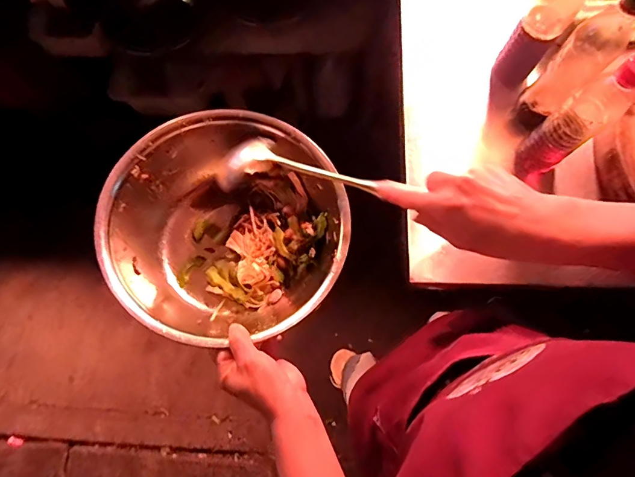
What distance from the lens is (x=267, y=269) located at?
0.532m

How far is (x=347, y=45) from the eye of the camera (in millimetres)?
974

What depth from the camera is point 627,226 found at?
0.980 feet

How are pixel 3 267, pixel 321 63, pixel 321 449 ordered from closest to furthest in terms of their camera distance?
pixel 321 449 → pixel 321 63 → pixel 3 267

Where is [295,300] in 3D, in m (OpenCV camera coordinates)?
(-0.030, 0.084, 0.532)

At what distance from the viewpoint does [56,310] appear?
1.370m

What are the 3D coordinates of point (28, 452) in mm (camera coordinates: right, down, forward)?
(-964, 713, 1309)

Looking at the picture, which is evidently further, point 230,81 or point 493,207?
point 230,81

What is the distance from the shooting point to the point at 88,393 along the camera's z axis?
1328mm

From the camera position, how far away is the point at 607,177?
60.3cm

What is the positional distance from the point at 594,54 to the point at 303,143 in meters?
0.406

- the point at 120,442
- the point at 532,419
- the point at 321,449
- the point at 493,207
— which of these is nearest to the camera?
the point at 532,419

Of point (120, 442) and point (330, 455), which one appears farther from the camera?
point (120, 442)

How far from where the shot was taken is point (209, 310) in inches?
20.29

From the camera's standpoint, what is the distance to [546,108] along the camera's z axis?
60.6cm

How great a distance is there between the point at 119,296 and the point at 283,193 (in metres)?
0.246

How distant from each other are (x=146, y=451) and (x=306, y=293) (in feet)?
3.695

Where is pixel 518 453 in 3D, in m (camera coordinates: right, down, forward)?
(0.104, 0.111, 0.203)

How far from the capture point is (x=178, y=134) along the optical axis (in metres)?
0.501

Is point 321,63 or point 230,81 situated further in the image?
point 230,81

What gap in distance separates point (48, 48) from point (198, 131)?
76.1cm

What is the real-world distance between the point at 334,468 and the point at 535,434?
0.236 meters

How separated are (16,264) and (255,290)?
1449 millimetres
